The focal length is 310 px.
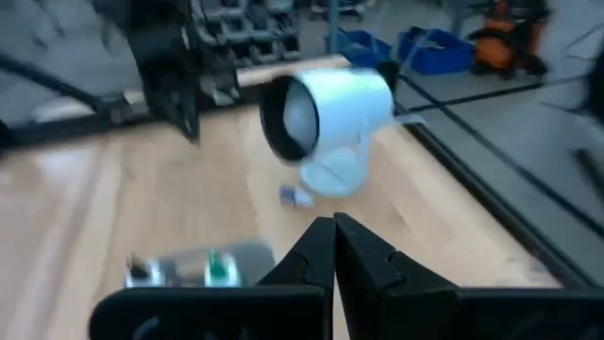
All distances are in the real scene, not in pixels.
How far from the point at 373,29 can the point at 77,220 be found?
2.869 metres

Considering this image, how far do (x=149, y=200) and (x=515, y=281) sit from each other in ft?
1.583

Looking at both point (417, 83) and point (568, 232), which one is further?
point (417, 83)

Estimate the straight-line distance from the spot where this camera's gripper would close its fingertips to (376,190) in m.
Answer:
0.351

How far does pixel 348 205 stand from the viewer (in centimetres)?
42.8

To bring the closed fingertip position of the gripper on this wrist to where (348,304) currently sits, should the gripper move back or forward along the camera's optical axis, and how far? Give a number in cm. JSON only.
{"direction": "back", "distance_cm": 2.5}

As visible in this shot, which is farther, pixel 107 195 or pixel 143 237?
pixel 107 195

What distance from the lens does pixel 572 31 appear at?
9.669 feet

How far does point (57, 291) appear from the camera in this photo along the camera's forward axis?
0.350 metres

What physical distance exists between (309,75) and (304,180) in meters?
0.166

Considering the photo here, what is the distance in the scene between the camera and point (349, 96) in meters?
0.357

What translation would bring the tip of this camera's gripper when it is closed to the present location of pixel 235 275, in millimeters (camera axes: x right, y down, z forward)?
(-66, 66, 138)

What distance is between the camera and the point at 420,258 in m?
0.361

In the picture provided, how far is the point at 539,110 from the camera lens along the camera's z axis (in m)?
2.048

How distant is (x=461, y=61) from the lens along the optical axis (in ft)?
7.740

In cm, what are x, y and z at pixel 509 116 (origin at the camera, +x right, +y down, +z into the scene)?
(136.0, -36.0, 200.8)

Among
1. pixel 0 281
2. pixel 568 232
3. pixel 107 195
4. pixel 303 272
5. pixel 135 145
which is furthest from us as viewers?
pixel 568 232

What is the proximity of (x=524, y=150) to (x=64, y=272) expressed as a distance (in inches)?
82.84

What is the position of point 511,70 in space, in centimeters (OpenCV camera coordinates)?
(155.1, -75.0, 225.8)

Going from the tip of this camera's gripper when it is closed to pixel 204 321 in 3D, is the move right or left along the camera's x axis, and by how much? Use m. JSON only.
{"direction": "left", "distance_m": 0.022}

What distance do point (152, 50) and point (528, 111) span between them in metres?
2.385

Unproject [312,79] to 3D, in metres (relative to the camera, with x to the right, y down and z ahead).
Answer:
(0.010, -0.101, 0.340)

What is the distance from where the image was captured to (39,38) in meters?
3.142

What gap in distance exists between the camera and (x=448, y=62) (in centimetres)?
233.9

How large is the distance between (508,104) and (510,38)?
47.7 centimetres

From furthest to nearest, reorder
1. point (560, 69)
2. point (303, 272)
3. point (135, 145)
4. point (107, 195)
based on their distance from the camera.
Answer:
1. point (560, 69)
2. point (135, 145)
3. point (107, 195)
4. point (303, 272)

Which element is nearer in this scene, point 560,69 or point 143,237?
point 143,237
